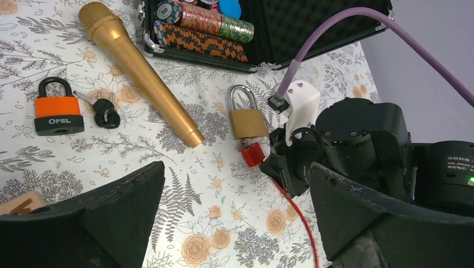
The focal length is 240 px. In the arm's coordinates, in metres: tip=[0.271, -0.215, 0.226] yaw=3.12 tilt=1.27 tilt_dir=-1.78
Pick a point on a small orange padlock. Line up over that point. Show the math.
Small orange padlock: at (58, 120)
Going straight down, the gripper lands at: (155, 196)
Gap right in the picture: about -0.122 m
Gap up in the picture: about 0.075 m
Picture right, in the arm's axes = (cos(yaw), sin(yaw)) = (cos(3.12), sin(3.12)) = (-1.000, 0.022)
Picture up, in the arm's axes = (-sin(yaw), cos(yaw)) = (-0.022, -1.000)
Move = gap right * picture right + gap up * picture up = -0.122 * (-1.000, 0.022) + 0.075 * (-0.022, -1.000) = (0.120, -0.078) m
Target = tip + move = (0.271, -0.215) + (0.120, -0.078) = (0.391, -0.293) m
Length of the move = sqrt(0.120^2 + (-0.078)^2) = 0.143 m
Lined up to begin with (within 0.02 m)? 0.143 >= 0.02, so no
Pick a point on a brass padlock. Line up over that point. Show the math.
Brass padlock: at (247, 119)
Going straight down, the gripper lands at: (155, 196)
Gap right in the picture: about 0.136 m
Gap up in the picture: about 0.135 m
Picture right, in the arm's axes = (cos(yaw), sin(yaw)) = (cos(3.12), sin(3.12)) = (-1.000, 0.022)
Picture up, in the arm's axes = (-sin(yaw), cos(yaw)) = (-0.022, -1.000)
Move = gap right * picture right + gap up * picture up = 0.136 * (-1.000, 0.022) + 0.135 * (-0.022, -1.000) = (-0.139, -0.132) m
Target = tip + move = (0.271, -0.215) + (-0.139, -0.132) = (0.132, -0.347) m
Length of the move = sqrt((-0.139)^2 + (-0.132)^2) = 0.192 m
Lined up to begin with (within 0.02 m)? 0.192 >= 0.02, so no
